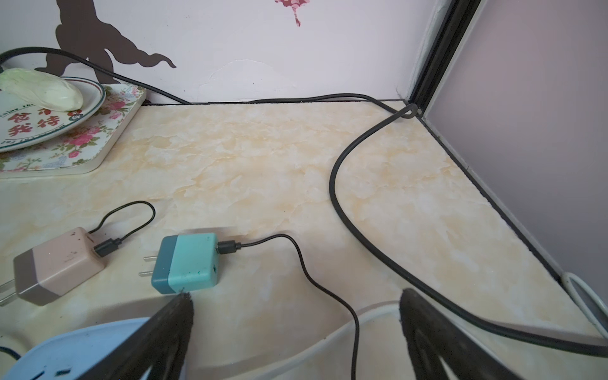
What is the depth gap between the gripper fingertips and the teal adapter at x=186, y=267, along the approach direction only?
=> approx. 6.5 centimetres
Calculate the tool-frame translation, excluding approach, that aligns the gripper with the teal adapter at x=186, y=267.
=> left: 9.1 centimetres, down: 4.9 centimetres
